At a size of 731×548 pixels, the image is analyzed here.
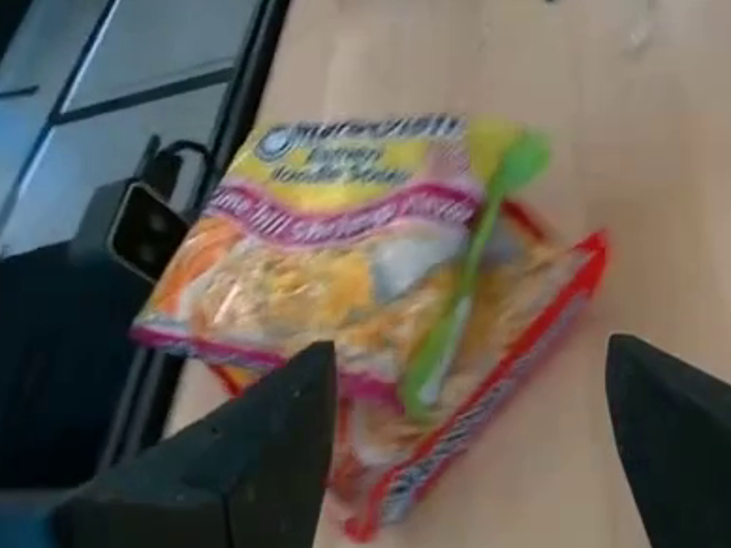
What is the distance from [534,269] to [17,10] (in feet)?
10.279

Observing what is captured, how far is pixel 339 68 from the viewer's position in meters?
0.373

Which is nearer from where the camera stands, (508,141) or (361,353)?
(361,353)

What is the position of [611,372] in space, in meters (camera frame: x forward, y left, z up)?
(0.097, -0.040, -0.016)

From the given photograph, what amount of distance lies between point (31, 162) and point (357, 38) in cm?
206.9

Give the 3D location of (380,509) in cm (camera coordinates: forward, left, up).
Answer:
(19.8, -0.5, -7.7)

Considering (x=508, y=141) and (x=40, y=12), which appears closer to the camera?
(x=508, y=141)

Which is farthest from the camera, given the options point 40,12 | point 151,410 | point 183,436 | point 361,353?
point 40,12

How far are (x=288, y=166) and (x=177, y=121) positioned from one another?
69.26 inches

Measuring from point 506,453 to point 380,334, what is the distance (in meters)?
0.072

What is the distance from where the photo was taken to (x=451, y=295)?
19.1cm

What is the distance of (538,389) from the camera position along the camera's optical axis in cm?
21.9

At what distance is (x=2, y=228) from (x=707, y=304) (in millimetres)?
2164

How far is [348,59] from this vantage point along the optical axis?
0.373 metres

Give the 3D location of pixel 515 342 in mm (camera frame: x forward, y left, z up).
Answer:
(199, -50, -23)

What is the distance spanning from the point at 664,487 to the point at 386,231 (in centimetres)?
13.0

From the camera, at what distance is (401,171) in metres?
0.215

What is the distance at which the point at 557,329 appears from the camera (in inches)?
8.42

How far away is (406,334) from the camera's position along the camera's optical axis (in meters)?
0.179

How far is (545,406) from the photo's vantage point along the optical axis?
0.706 feet

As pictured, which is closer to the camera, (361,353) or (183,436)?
(183,436)

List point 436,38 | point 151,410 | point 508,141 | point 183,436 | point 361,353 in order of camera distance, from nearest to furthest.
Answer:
1. point 183,436
2. point 361,353
3. point 508,141
4. point 151,410
5. point 436,38

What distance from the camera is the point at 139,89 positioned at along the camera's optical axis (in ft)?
6.776
